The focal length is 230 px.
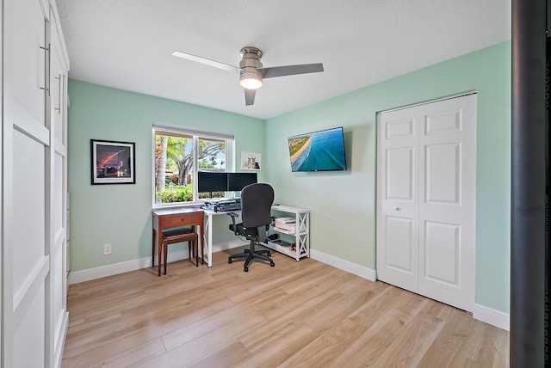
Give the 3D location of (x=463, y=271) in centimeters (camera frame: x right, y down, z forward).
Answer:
(172, 80, 213)

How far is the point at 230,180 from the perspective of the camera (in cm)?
366

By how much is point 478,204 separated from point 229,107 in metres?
3.24

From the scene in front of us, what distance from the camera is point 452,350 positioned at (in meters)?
1.66

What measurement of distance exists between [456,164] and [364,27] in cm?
148

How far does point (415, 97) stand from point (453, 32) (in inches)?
27.1

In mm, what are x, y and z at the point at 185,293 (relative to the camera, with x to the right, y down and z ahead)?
(-947, 1155, 2441)

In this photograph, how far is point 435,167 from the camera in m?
2.29

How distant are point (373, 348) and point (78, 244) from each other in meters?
3.16

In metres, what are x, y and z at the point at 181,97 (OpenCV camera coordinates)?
(-1.29, -1.18, 3.17)

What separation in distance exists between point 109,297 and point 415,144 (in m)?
3.50

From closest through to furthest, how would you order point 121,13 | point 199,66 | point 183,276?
point 121,13 < point 199,66 < point 183,276

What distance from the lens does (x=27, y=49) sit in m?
0.89

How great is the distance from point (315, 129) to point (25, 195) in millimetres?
3082

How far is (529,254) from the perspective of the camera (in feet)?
1.16

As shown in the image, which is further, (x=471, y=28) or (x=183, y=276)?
(x=183, y=276)

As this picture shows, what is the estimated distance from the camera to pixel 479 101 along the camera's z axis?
1.99 metres

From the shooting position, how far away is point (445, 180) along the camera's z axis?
7.32 ft

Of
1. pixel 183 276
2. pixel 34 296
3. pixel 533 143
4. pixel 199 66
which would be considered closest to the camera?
pixel 533 143

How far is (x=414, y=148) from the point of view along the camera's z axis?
243 centimetres

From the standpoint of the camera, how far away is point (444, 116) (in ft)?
7.32

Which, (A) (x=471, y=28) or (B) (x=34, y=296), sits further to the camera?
(A) (x=471, y=28)

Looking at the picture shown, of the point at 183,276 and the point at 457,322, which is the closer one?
the point at 457,322
